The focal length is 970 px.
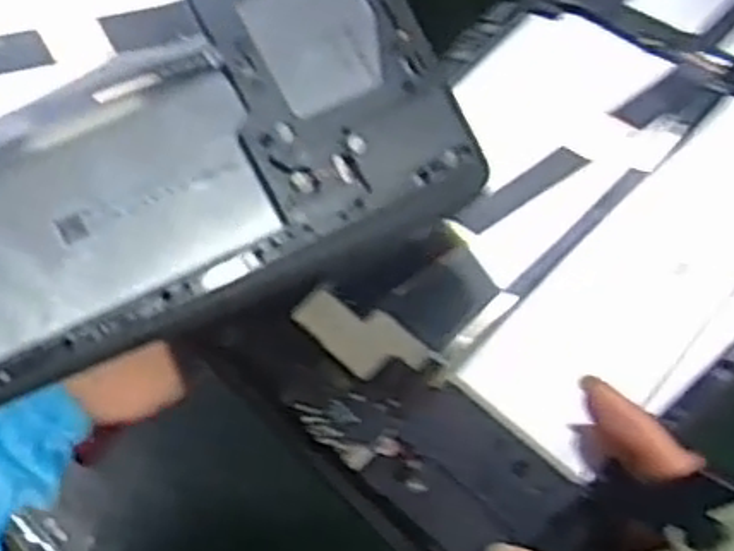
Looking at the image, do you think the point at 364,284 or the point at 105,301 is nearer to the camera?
the point at 105,301

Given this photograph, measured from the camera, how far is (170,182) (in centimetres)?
28.1

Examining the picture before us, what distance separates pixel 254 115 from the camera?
0.29 metres

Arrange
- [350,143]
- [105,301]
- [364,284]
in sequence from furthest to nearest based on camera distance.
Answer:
[364,284] > [350,143] > [105,301]

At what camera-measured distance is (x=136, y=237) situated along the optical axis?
0.27 meters

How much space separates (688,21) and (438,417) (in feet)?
0.56

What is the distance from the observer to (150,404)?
365 mm

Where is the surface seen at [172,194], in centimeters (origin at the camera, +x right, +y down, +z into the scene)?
(-5.7, -2.4, 28.0)

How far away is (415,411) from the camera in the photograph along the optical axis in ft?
1.08

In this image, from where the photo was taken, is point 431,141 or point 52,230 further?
point 431,141

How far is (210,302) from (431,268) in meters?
0.10

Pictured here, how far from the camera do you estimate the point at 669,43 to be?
0.38m

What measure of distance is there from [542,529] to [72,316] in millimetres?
156

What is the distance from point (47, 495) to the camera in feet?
1.10

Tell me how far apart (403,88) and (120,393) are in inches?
6.04

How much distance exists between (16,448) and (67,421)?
0.02 metres

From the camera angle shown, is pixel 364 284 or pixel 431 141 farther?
pixel 364 284

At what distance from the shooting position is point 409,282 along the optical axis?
0.35m

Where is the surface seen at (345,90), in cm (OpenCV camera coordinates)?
(-0.8, -5.7, 30.5)

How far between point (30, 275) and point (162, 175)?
0.05m

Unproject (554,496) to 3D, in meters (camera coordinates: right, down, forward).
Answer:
(0.054, 0.067, 0.309)

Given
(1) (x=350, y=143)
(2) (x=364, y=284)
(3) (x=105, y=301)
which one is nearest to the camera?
(3) (x=105, y=301)

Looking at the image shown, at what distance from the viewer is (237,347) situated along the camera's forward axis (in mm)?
353
